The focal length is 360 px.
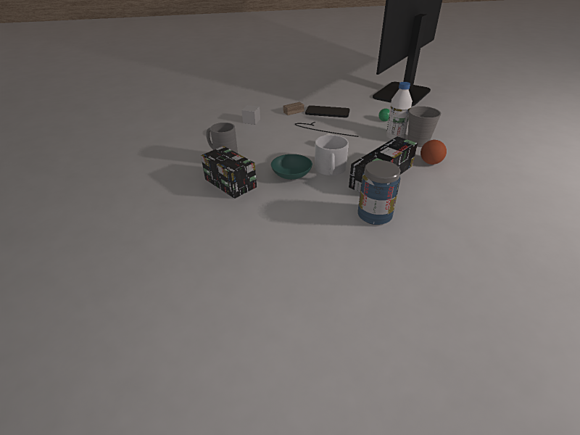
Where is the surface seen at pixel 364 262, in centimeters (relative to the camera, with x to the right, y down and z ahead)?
(14.6, 8.9, 70.5)

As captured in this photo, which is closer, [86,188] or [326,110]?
[86,188]

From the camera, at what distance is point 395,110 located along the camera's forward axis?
42.19 inches

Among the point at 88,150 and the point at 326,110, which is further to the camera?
the point at 326,110

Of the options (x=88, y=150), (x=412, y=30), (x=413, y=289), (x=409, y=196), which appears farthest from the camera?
(x=412, y=30)

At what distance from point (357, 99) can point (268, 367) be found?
3.719 ft

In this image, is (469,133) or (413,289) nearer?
(413,289)

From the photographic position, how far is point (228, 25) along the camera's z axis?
2593 millimetres

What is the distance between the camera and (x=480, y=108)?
131.1cm

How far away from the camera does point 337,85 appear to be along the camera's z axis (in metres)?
1.532

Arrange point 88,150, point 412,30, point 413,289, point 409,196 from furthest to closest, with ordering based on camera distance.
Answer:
1. point 412,30
2. point 88,150
3. point 409,196
4. point 413,289

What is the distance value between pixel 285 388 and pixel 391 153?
24.57 inches

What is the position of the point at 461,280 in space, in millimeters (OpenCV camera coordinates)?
(317, 117, 665)

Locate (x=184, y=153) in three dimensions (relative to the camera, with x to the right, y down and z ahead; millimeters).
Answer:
(-314, -191, 1070)

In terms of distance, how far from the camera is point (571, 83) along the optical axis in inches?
59.32

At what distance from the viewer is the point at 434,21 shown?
4.736 feet

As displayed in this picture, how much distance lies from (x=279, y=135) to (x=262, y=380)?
81.1 centimetres

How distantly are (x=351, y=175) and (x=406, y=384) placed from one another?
1.661 ft

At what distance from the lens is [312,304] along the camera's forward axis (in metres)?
0.628

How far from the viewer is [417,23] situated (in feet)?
4.096

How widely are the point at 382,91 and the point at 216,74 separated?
769mm

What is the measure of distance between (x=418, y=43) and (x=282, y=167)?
756 millimetres

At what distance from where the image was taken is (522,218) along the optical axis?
80.6 centimetres
